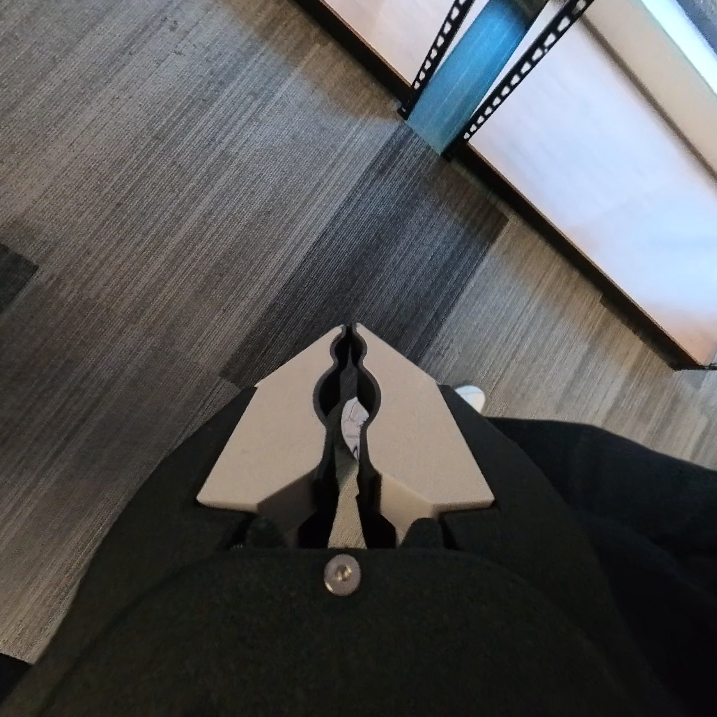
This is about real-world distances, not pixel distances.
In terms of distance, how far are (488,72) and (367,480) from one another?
1405 mm

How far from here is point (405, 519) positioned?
0.070 meters

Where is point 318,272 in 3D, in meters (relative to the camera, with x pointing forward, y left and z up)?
(0.878, 0.115, 0.241)

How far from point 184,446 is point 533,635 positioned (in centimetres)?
7.6

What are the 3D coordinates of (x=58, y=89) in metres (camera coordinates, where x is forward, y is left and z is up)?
(0.712, 0.701, 0.629)

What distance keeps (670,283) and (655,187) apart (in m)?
0.329

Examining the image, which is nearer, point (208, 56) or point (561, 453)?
point (561, 453)

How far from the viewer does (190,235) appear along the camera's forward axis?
791mm

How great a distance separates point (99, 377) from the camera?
74.0cm

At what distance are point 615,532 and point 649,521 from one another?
29mm

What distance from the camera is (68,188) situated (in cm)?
71.9

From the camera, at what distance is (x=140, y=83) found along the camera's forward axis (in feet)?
2.483

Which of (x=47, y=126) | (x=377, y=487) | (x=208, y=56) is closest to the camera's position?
(x=377, y=487)

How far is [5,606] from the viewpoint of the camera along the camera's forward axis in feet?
2.291

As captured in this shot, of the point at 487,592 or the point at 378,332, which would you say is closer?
the point at 487,592

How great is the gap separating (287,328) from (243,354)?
0.135 m

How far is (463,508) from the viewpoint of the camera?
0.211ft

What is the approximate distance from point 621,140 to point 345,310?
108.2 centimetres

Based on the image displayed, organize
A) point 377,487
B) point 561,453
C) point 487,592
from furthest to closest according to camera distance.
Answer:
point 561,453 → point 377,487 → point 487,592

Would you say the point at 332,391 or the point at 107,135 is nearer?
the point at 332,391

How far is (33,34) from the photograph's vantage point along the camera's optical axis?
69.9cm

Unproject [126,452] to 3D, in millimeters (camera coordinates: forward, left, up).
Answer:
(757, 569, -228)

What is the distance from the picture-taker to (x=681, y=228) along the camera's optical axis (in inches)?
44.12
